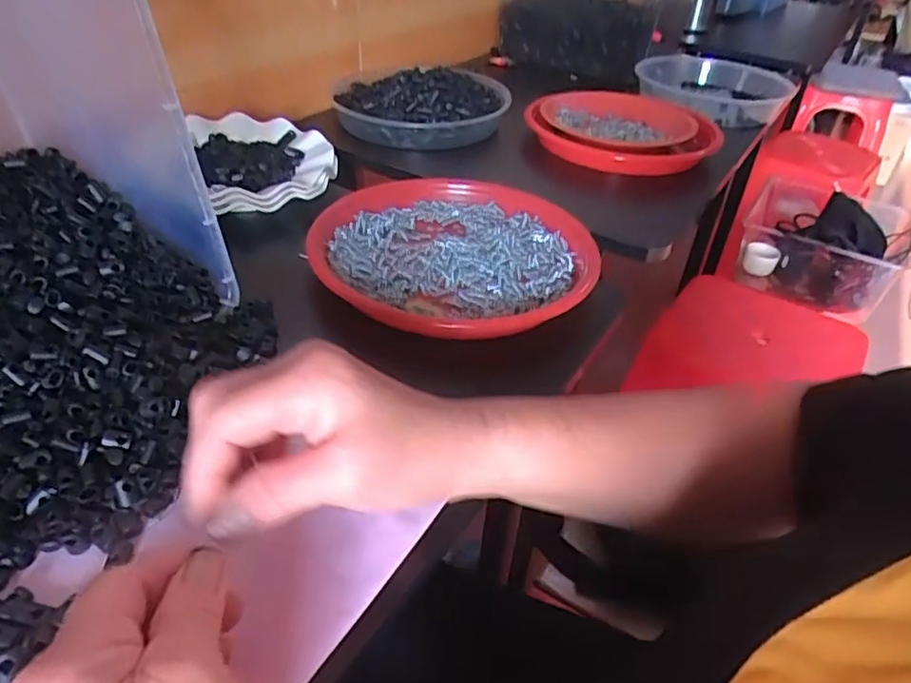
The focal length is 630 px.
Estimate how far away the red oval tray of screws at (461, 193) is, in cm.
53.2
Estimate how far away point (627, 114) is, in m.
0.77
